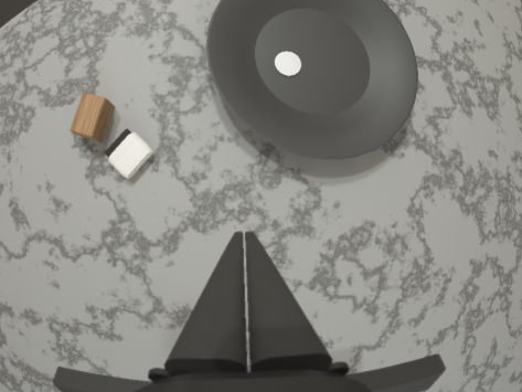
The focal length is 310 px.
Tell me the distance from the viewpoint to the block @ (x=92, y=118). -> 21.1 centimeters.
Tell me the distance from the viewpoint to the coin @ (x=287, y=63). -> 25.0 centimeters.
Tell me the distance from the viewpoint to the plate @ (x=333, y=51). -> 25.8 centimeters.
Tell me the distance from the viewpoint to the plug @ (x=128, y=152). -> 22.8 centimeters.
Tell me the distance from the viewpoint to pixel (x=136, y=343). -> 23.5 centimeters.
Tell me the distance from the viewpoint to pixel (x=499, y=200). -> 28.3 centimeters.
